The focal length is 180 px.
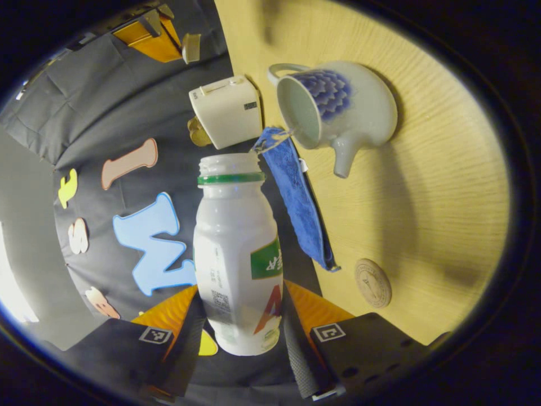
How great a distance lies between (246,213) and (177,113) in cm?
73.1

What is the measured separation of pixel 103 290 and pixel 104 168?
69.6 cm

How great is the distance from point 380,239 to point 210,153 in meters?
0.562

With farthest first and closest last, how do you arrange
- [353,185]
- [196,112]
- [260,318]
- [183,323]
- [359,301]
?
[196,112], [359,301], [353,185], [260,318], [183,323]

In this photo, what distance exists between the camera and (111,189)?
544mm

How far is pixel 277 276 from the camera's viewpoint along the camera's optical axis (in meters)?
0.104

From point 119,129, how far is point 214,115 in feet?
1.937

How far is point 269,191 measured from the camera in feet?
1.882

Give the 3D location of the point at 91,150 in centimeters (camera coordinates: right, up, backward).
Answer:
(-92.5, 33.8, -55.3)

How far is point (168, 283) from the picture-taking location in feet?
1.699

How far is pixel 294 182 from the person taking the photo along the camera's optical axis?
385mm

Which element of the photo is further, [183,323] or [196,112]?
[196,112]

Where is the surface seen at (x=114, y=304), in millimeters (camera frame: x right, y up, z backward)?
(-730, -581, -490)

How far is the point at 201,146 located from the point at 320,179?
17.55 inches

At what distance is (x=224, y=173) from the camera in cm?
9.2

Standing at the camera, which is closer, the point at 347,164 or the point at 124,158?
the point at 347,164

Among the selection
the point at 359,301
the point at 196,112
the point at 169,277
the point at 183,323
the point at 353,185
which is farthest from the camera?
the point at 169,277

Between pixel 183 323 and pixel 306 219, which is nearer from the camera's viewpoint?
pixel 183 323

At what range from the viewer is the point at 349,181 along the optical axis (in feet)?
0.776

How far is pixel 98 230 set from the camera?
52.7cm

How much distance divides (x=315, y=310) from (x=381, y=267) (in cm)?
16.7

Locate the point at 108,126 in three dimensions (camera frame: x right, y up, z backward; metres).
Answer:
(-0.801, 0.471, -0.560)

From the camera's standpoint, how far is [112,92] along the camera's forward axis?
484 millimetres
